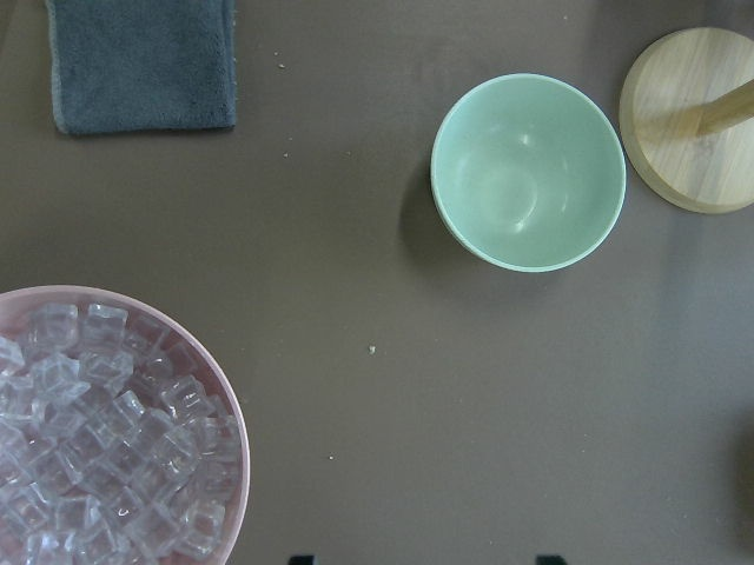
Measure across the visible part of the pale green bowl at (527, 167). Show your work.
Physical size ≈ 13.3 cm
Edges: (528, 74), (528, 271)
Apparent size = 271 - 74 = 197 px
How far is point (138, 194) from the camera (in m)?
0.389
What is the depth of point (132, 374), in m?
0.332
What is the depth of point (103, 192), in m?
0.387
